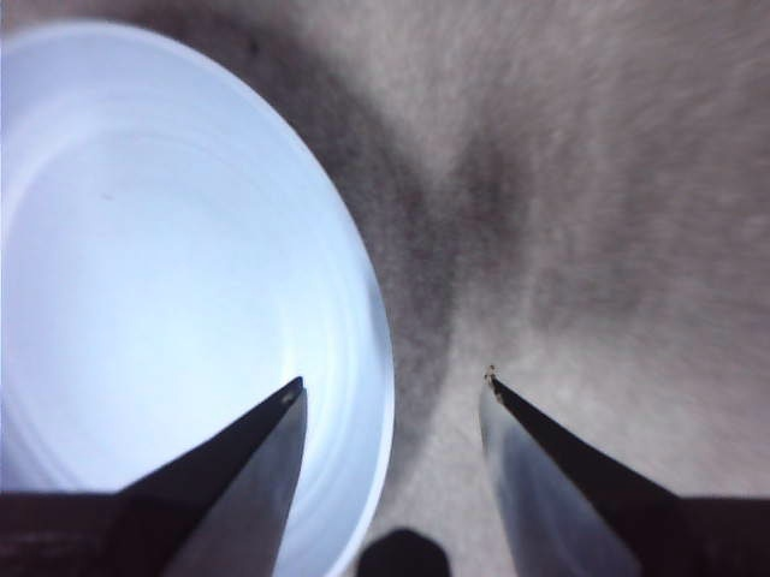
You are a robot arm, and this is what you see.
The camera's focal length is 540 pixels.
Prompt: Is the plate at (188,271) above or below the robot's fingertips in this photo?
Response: above

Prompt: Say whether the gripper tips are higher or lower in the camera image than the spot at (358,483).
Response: higher

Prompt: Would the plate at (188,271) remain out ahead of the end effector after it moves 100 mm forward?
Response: no

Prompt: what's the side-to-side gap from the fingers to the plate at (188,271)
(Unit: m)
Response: left 0.072

